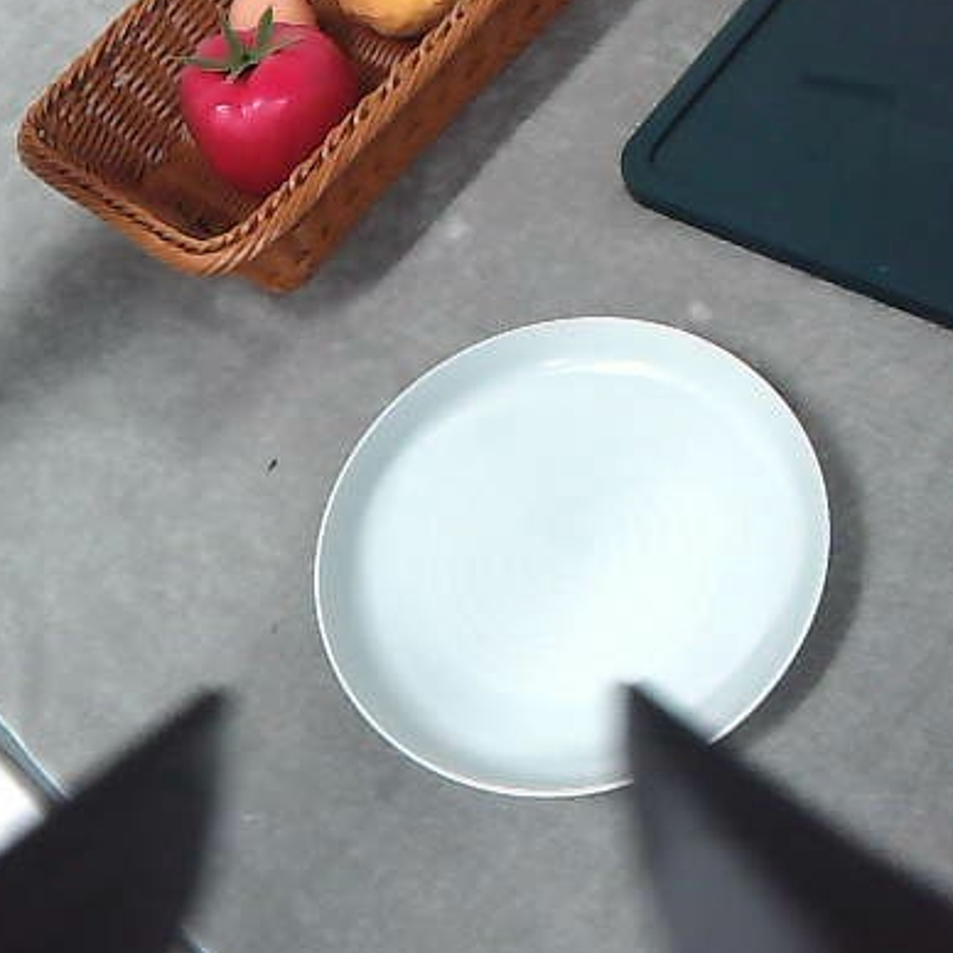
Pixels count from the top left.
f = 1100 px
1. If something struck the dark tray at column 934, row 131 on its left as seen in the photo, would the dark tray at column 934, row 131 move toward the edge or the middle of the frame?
The edge.
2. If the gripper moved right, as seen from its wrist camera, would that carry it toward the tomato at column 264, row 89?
No.
